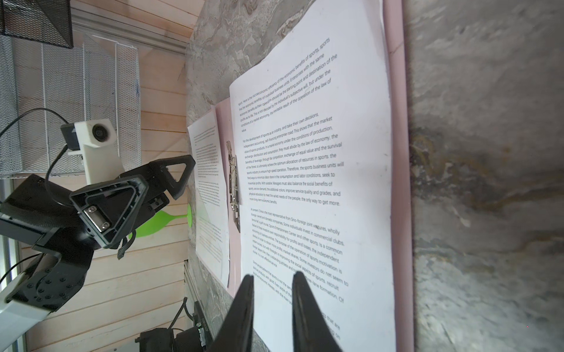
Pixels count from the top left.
Should someone push the metal clip rightward, as the camera sees it, to bring it within the gripper's reach? Answer: yes
Should an alarm that triggers when the metal clip is right of the gripper in the camera view stay silent? Answer: yes
